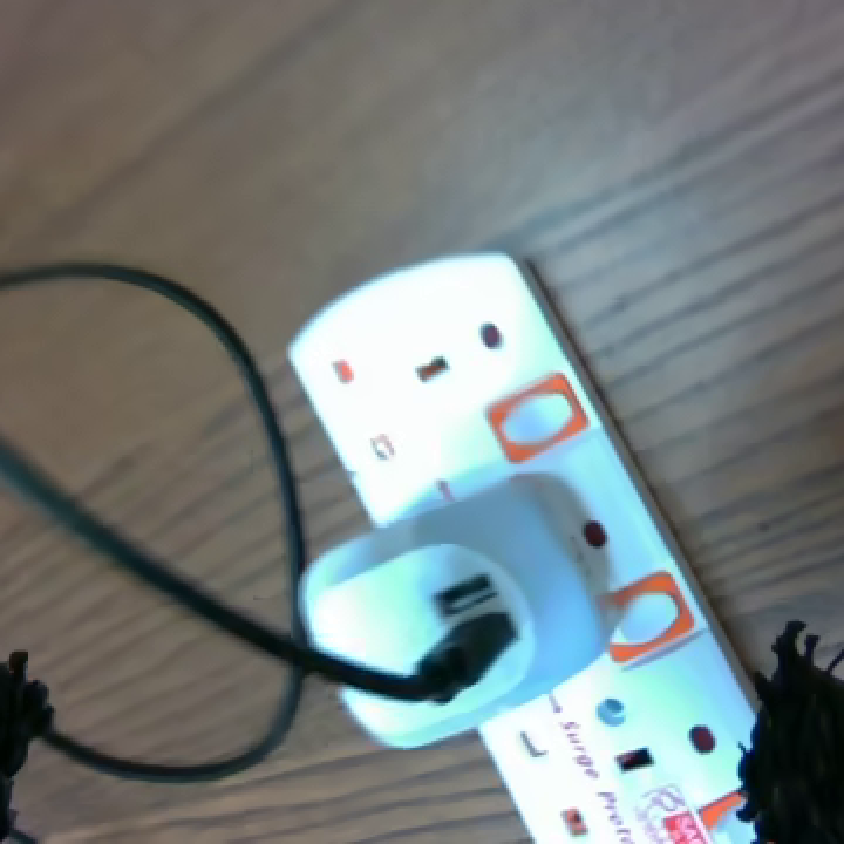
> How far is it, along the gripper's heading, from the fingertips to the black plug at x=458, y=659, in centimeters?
~4.0 centimeters
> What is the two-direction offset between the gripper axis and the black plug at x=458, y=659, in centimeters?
1.1 centimeters right, 3.0 centimeters down
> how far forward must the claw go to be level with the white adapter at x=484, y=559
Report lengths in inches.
~2.4 inches
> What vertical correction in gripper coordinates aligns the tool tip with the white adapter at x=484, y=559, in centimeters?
2.2 centimeters down
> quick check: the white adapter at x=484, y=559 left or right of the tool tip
right
